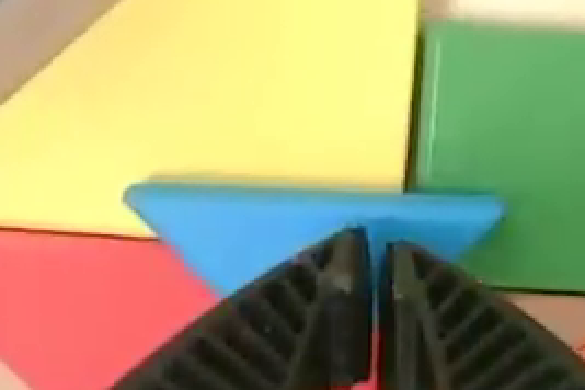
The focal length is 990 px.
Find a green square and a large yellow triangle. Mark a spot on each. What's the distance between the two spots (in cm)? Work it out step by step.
Green square: pixel (553, 152), depth ≈ 13.6 cm
Large yellow triangle: pixel (235, 51), depth ≈ 13.8 cm
Gap across the image ≈ 4.6 cm
Depth gap = 13.8 − 13.6 = 0.2 cm
Distance = √(gap across the image² + depth gap²) = √(4.6² + 0.2²) = 4.6 cm
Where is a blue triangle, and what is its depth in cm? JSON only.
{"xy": [255, 224], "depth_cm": 13.6}
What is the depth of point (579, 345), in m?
0.14
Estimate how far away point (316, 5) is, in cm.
13.7
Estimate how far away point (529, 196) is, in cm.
13.7
